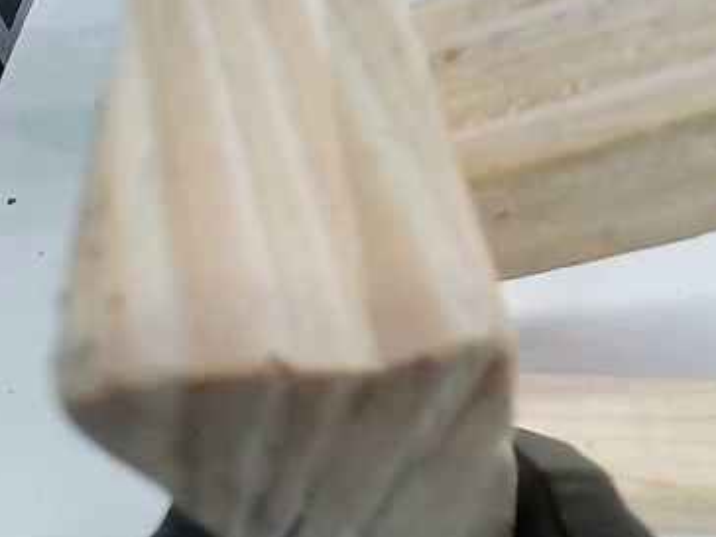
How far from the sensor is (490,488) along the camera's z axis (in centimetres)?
5.9

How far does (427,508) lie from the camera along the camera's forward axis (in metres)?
0.06

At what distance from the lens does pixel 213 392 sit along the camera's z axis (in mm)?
49

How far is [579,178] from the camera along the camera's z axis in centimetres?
7.2

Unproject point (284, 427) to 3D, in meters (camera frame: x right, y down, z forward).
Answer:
(-0.007, 0.014, 0.052)

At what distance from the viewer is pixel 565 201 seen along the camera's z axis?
0.244 feet

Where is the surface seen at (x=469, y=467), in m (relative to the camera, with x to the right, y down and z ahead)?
(0.011, 0.019, 0.056)

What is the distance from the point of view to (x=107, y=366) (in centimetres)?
4.9

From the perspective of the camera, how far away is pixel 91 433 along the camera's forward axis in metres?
0.05

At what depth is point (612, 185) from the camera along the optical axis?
72 mm

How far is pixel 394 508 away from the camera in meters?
0.06
